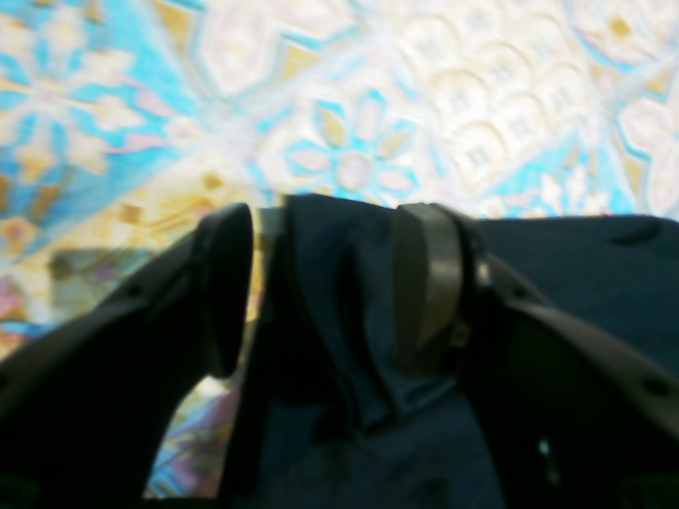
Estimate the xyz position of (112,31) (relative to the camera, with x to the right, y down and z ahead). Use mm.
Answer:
(-85, -83, 151)

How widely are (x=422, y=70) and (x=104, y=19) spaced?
0.423ft

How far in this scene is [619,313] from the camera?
193 mm

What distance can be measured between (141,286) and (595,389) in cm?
8.1

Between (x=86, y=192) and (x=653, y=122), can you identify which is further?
(x=653, y=122)

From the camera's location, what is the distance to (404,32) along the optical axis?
179 mm

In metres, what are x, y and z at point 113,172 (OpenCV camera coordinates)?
(-0.086, -0.031, 0.155)

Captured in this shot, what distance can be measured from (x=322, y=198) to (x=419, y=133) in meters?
0.06

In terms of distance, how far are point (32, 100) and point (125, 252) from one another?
0.06m

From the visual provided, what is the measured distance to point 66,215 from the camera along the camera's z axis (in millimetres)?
152

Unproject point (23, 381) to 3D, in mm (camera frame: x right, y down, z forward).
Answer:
(-44, 18, 56)

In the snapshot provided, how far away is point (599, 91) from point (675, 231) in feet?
0.26

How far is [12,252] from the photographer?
14.9cm

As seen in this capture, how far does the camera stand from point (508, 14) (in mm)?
191

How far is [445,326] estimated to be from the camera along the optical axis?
8.7cm

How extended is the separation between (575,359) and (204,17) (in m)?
0.17

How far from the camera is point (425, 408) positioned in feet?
0.54

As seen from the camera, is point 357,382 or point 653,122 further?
point 653,122

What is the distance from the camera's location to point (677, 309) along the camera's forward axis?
7.93 inches

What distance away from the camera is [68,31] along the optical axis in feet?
0.49
